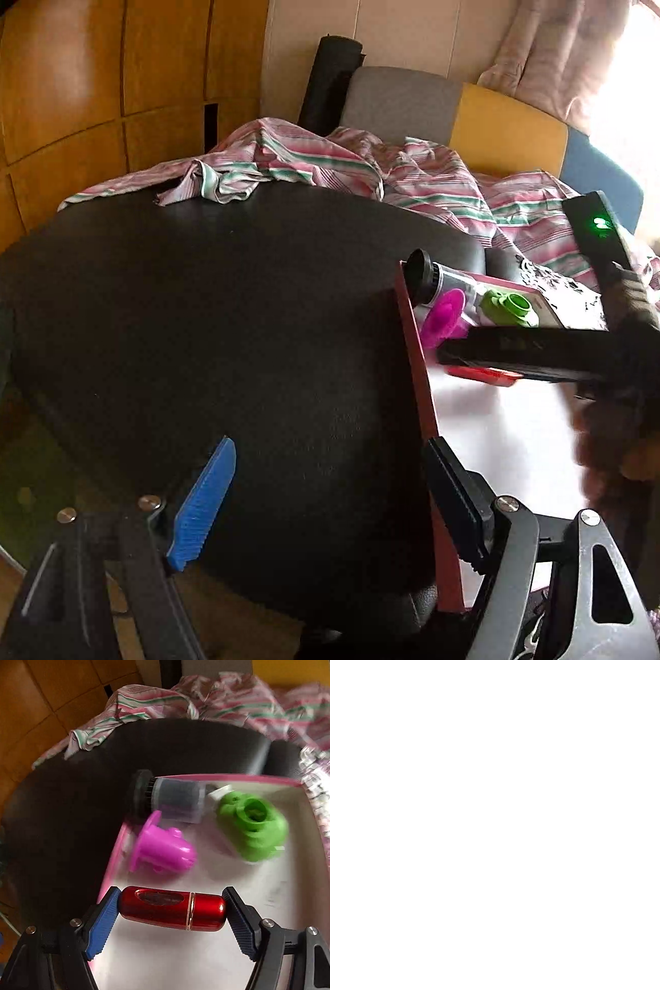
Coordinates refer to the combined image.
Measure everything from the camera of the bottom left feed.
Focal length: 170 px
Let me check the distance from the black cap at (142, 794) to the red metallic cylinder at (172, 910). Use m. approximately 0.105 meters
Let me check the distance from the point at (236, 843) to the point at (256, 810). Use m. approximately 0.033 meters
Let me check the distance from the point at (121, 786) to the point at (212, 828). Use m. approximately 0.167 meters
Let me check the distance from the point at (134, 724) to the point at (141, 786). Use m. approximately 0.386 meters
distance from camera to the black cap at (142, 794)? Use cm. approximately 15.4 centimeters
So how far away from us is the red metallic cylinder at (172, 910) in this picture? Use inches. approximately 3.5 inches
